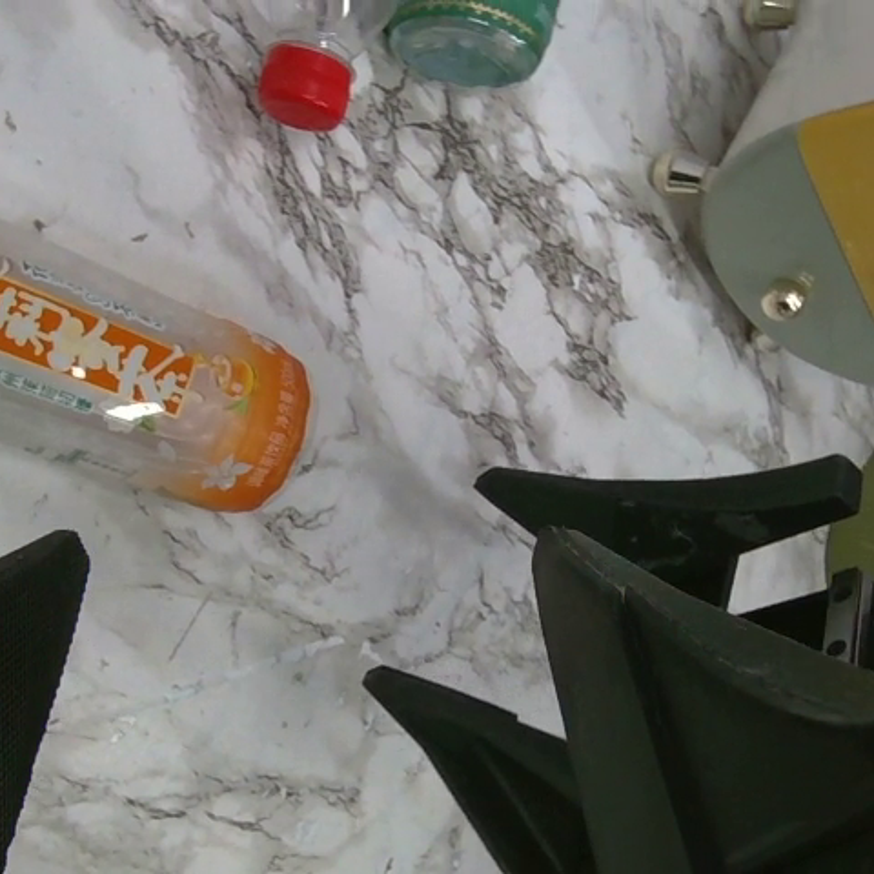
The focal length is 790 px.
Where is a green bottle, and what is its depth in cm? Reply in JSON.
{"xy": [470, 44], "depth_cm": 30.3}
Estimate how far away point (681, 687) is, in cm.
8.8
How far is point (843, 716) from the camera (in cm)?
6.4
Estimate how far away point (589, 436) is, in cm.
45.3
